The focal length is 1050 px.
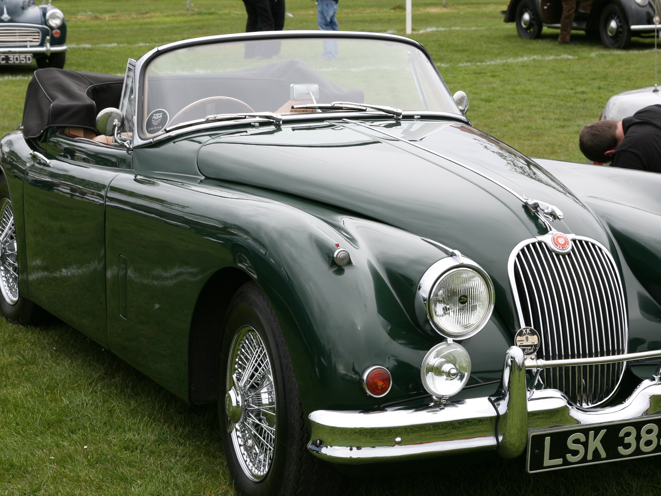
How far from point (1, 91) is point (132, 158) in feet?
33.8

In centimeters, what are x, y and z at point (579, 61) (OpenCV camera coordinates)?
(379, -283, 1586)

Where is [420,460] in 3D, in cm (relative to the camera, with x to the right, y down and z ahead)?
(26, 60, 299)

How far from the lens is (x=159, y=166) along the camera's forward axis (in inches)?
165

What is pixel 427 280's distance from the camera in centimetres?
304

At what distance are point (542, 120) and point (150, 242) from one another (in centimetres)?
792

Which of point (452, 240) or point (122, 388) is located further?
point (122, 388)

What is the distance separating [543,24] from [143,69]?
15.6 m

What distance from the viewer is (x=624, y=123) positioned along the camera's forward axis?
496cm

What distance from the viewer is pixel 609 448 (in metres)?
3.12

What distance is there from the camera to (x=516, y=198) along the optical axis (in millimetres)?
3480

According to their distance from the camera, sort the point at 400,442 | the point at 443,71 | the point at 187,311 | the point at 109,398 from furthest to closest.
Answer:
the point at 443,71
the point at 109,398
the point at 187,311
the point at 400,442

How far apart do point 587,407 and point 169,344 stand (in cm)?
149

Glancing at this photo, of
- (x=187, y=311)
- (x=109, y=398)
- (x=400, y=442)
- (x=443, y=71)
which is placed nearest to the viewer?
(x=400, y=442)

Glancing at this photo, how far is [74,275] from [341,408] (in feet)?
6.30

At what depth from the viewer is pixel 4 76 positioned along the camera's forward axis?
15.5 m

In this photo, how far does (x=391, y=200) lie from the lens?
3.49 meters

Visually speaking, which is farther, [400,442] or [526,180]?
[526,180]

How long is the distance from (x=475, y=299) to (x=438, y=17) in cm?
2233

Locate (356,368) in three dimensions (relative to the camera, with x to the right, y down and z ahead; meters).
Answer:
(0.07, 0.34, 2.97)

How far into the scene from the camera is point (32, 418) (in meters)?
4.20

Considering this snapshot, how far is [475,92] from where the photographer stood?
13.2 metres

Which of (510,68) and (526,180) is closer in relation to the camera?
(526,180)
